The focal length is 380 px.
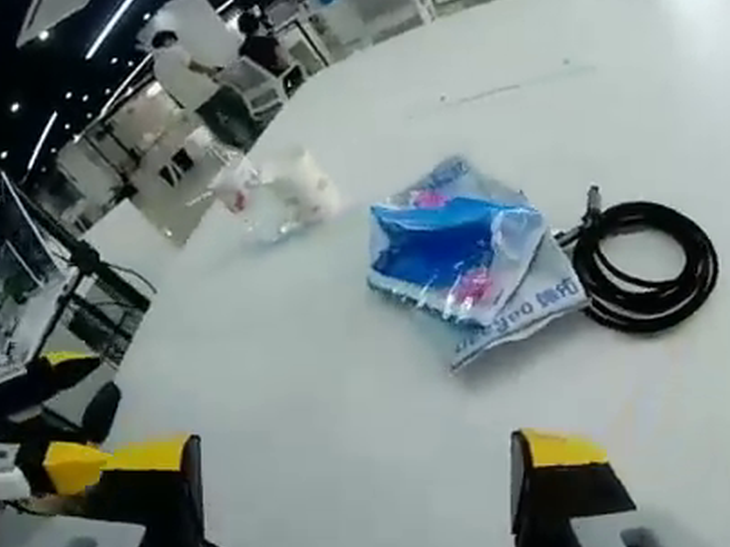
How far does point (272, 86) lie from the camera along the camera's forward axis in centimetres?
274.1

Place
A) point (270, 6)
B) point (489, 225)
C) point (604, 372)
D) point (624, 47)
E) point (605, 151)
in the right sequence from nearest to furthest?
point (604, 372)
point (489, 225)
point (605, 151)
point (624, 47)
point (270, 6)

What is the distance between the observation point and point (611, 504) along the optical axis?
0.062 meters

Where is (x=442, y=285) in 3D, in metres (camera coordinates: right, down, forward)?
(0.056, 0.008, 0.274)

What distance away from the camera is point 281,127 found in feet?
2.778

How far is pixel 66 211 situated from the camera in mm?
4383

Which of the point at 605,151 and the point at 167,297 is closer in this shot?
the point at 605,151

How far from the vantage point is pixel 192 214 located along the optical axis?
3.410 m

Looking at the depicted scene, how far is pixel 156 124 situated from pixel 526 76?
559.4 cm

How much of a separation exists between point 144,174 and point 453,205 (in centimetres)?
571.5

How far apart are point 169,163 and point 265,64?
2.804 metres

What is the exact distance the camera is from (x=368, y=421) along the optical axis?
0.847 ft

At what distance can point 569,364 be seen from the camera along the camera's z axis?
0.208m

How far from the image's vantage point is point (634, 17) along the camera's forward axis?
0.418m

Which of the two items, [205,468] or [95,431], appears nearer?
[205,468]

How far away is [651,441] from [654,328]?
0.069 m

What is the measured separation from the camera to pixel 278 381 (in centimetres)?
32.9

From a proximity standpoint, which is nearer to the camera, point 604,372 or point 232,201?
point 604,372

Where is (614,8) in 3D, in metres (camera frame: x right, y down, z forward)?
(0.473, -0.496, 0.470)

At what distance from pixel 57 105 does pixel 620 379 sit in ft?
21.040

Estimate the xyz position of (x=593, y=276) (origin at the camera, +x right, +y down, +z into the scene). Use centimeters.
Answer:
(15.1, 0.2, 22.2)

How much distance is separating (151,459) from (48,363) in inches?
9.33

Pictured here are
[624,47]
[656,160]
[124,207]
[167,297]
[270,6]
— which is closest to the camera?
[656,160]
